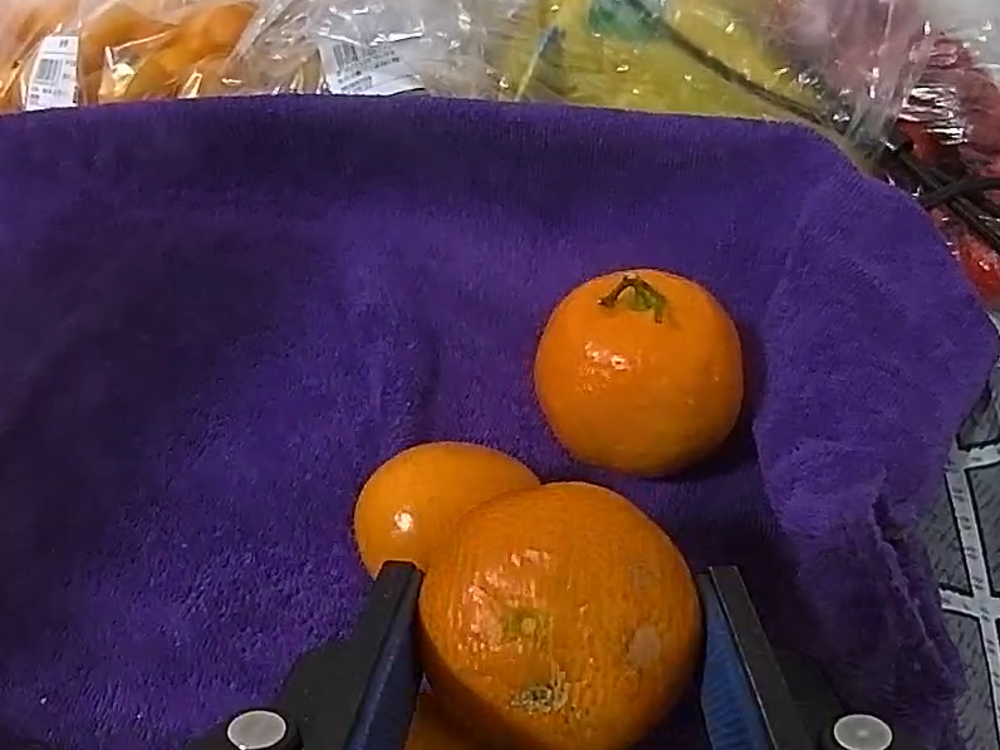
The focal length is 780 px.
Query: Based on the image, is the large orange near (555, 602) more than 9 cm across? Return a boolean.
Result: False
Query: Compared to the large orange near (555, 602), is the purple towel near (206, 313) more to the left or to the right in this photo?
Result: Left
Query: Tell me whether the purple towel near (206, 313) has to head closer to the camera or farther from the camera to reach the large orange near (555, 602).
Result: Closer
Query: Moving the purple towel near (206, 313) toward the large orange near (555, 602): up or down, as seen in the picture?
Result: Down
